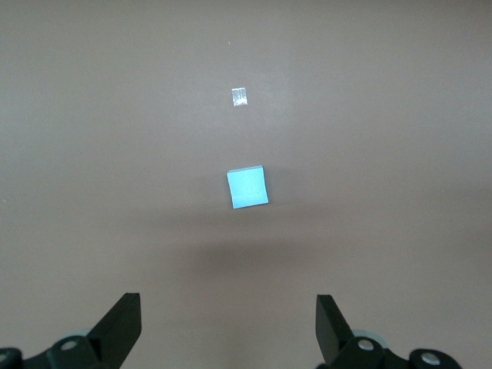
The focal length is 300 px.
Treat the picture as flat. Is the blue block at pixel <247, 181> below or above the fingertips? above
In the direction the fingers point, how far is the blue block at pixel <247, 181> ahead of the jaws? 13.1 inches
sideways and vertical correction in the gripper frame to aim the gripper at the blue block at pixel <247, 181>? 0.3 inches right, 1.7 inches up
